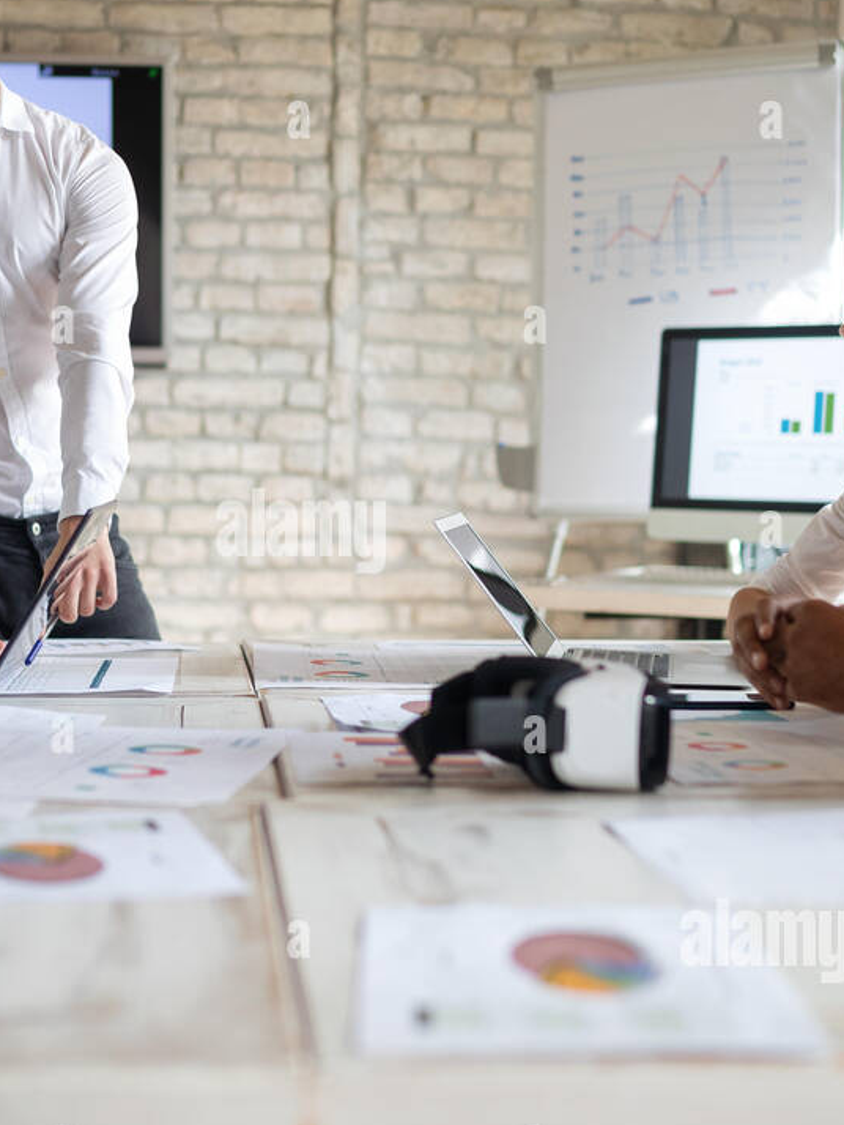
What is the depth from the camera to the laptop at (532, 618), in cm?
180.8
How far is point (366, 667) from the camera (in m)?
2.01
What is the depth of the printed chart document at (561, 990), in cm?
72.9
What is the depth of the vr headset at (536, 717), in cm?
116.0
